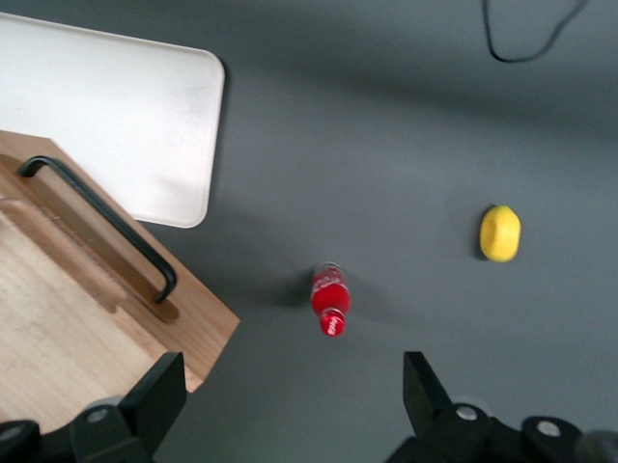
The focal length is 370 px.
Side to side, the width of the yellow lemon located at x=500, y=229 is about 2.2 inches.
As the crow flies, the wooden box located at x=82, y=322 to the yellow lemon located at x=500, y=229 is 21.0 inches.
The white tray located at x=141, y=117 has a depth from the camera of 22.3 inches.
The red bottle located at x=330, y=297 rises 7.5 inches from the work surface.
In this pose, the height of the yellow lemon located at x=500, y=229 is 2.1 inches.
